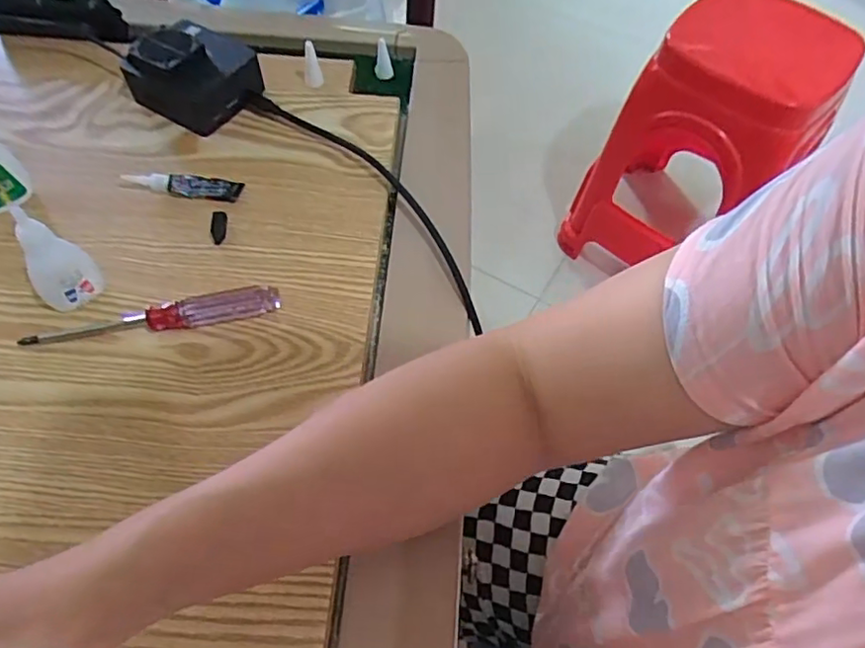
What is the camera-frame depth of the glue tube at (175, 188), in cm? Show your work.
Edge pixels: (121, 178), (243, 191)
Physical size across the line of sight ≈ 8.7 cm
Size in the image = √((243 - 121)² + (191 - 178)²) = 123 px
Focal length ≈ 610 px
Distance = focal length × physical size / size in the image = 610 × 8.7 / 123 = 43.1 cm
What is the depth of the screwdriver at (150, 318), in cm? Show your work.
Edge pixels: (18, 344), (280, 296)
Physical size across the line of sight ≈ 16.4 cm
Size in the image = √((280 - 18)² + (344 - 296)²) = 266 px
Distance = focal length × physical size / size in the image = 610 × 16.4 / 266 = 37.6 cm
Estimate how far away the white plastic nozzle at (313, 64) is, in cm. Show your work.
Edge pixels: (305, 40), (317, 88)
Physical size across the line of sight ≈ 3.9 cm
Size in the image = √((317 - 305)² + (88 - 40)²) = 49 px
Distance = focal length × physical size / size in the image = 610 × 3.9 / 49 = 48.6 cm
